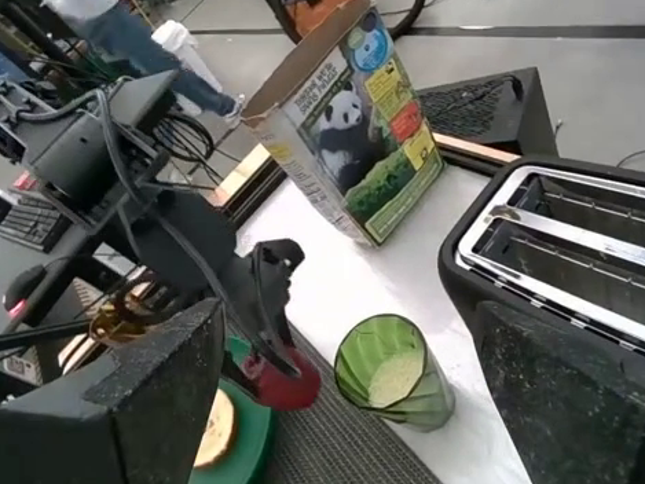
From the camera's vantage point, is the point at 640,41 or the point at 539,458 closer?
the point at 539,458

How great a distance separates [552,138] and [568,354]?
139.4cm

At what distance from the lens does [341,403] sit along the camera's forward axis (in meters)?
0.53

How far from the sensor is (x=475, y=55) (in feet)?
8.49

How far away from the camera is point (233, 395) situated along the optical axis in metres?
0.60

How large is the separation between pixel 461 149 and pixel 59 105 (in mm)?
513

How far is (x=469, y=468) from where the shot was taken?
0.42m

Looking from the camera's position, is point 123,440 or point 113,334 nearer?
point 123,440

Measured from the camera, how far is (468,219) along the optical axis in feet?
1.19

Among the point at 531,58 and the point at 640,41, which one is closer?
the point at 640,41

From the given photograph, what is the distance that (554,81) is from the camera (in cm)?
214.0

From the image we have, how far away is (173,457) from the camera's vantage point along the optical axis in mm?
85

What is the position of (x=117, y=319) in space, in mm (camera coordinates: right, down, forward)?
(-336, 127, 714)

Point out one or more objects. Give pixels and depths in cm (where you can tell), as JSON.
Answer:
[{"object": "toaster", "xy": [608, 255], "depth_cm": 27.9}, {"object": "apple", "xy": [285, 382], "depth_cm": 42.3}, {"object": "green glass", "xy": [381, 365]}, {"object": "cereal box", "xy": [359, 124], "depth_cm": 55.0}]

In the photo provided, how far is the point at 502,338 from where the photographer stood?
0.328ft

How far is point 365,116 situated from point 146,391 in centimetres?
51.7

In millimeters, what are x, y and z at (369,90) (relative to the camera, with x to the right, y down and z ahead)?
(56, -183, 536)

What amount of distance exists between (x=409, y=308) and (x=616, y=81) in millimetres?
1969
